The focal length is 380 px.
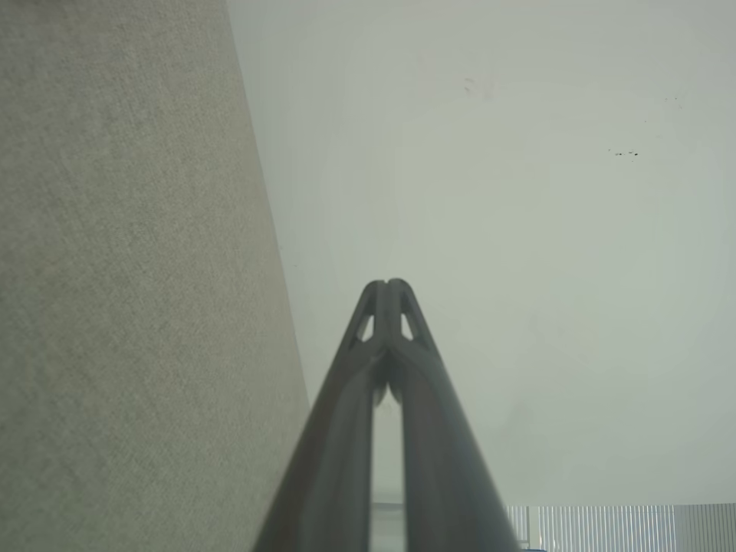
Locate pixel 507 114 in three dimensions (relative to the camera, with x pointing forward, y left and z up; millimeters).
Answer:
(514, -199, 233)

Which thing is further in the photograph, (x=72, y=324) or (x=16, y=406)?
(x=72, y=324)

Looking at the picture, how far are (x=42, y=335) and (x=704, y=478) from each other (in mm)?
1305

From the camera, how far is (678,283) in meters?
0.656

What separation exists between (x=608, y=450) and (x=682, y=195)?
26.11 inches

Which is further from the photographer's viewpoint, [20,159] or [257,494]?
[257,494]

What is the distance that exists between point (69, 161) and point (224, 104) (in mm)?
158

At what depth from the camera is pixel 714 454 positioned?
2.696ft

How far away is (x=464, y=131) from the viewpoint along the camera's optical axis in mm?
533

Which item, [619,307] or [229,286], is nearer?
[229,286]

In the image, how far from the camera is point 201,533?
10.45 inches

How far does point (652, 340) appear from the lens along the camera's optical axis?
0.743 m

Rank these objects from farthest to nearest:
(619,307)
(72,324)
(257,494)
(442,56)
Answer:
(619,307) > (442,56) > (257,494) > (72,324)

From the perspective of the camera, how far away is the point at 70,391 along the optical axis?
16.6 cm

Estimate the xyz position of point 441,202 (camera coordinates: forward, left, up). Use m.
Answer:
(0.602, -0.120, 0.120)

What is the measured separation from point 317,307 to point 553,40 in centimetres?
58.4

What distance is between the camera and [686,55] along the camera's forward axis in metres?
0.446

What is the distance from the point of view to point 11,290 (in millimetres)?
141

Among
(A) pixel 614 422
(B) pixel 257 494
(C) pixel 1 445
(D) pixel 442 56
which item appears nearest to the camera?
(C) pixel 1 445

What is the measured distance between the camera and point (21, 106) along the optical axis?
0.140 meters

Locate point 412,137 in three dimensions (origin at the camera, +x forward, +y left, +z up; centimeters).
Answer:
(54.5, -6.6, 20.6)

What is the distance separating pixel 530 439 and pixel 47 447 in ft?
3.397

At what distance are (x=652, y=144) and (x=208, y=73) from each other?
1.970ft
